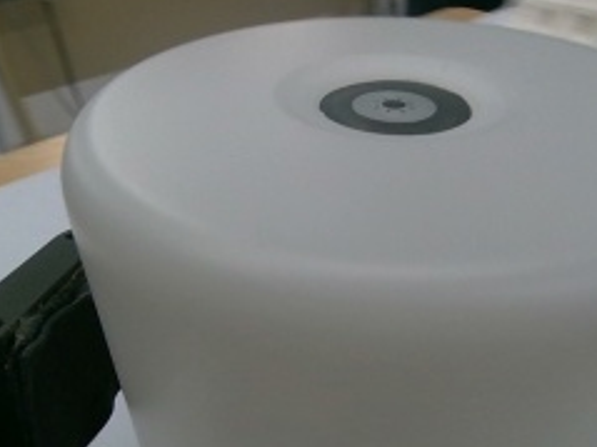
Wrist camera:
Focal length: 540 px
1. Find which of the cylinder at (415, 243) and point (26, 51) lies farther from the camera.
Farther: point (26, 51)
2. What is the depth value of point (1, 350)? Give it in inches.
Looks like 2.6 inches.
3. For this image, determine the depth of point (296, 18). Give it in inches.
Roughly 71.2 inches.
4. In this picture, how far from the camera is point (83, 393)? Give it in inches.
I'd estimate 3.1 inches.
